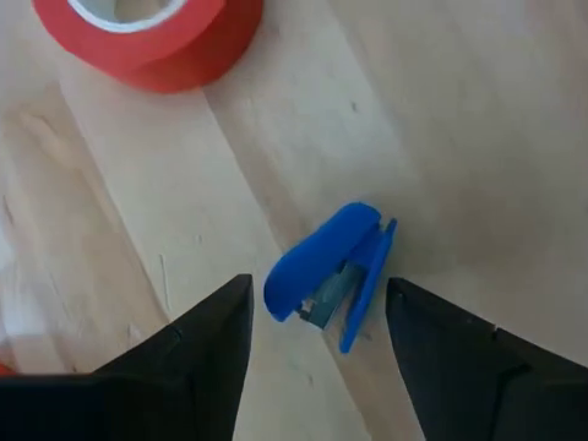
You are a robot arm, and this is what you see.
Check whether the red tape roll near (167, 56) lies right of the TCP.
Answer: no
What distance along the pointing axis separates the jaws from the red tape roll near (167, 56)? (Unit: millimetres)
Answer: 13 millimetres
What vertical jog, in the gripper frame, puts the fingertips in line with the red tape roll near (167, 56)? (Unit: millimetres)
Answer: up by 61 millimetres
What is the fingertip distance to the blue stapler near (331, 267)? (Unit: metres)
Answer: 0.008 metres
